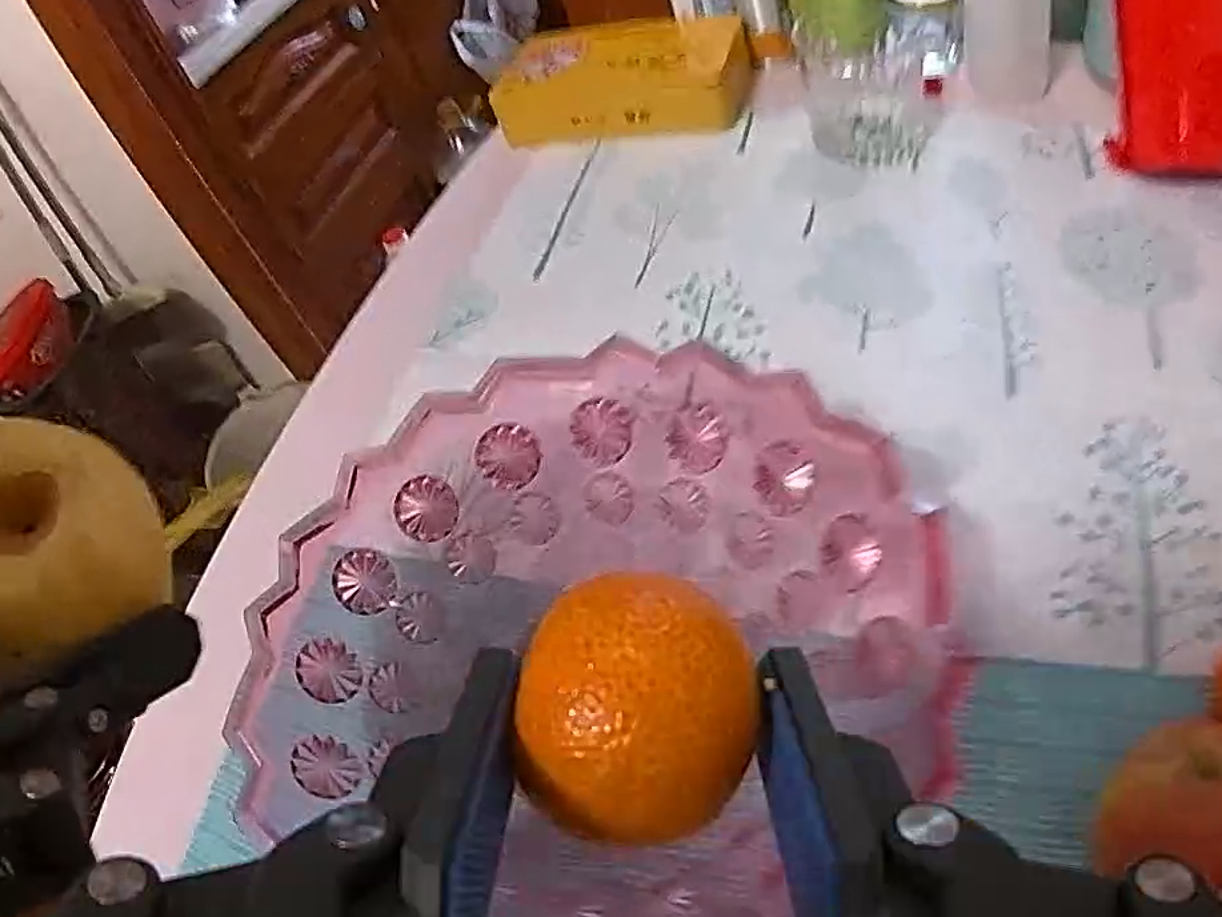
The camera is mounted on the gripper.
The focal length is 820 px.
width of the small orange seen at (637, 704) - 31 mm
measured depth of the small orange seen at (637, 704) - 96 mm
